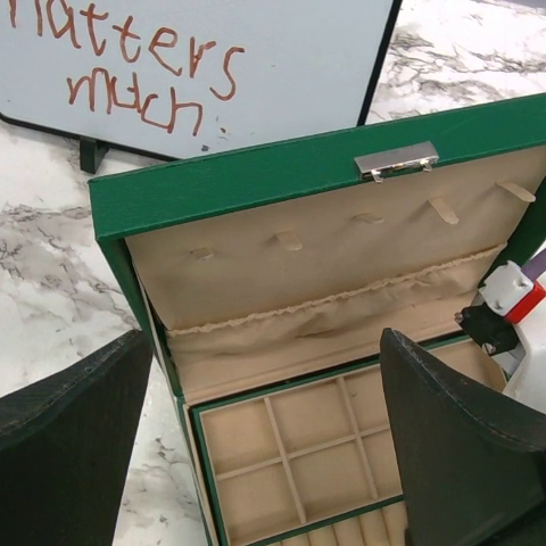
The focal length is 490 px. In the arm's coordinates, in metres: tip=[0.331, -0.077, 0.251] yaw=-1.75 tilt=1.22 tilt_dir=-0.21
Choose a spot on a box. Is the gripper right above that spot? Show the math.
Box: at (291, 245)
Spot straight below the gripper: (244, 403)
Error right in the image ≈ 0.016 m
Error up in the image ≈ 0.055 m
Image right, in the arm's axes = (cos(yaw), sin(yaw)) = (cos(-1.75), sin(-1.75)) = (-0.178, -0.984)
Image up, in the arm's axes = (-sin(yaw), cos(yaw)) = (0.984, -0.178)
Move = error right · image right + error up · image up = 0.016 · (-0.178, -0.984) + 0.055 · (0.984, -0.178) = (0.051, -0.026) m
Target = tip + move = (0.331, -0.077) + (0.051, -0.026) = (0.382, -0.103) m
Length of the move = √(0.051² + (-0.026)²) = 0.057 m
Lined up (within 0.02 m)? 0.057 ≥ 0.02, so no
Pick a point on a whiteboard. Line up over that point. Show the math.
Whiteboard: at (174, 79)
Spot straight below the gripper: (244, 403)
Error right in the image ≈ -0.059 m
Error up in the image ≈ 0.229 m
Image right, in the arm's axes = (cos(yaw), sin(yaw)) = (cos(-1.75), sin(-1.75)) = (-0.178, -0.984)
Image up, in the arm's axes = (-sin(yaw), cos(yaw)) = (0.984, -0.178)
Move = error right · image right + error up · image up = -0.059 · (-0.178, -0.984) + 0.229 · (0.984, -0.178) = (0.236, 0.017) m
Target = tip + move = (0.331, -0.077) + (0.236, 0.017) = (0.567, -0.060) m
Length of the move = √(0.236² + 0.017²) = 0.237 m
Lined up to begin with (within 0.02 m)? 0.237 ≥ 0.02, so no
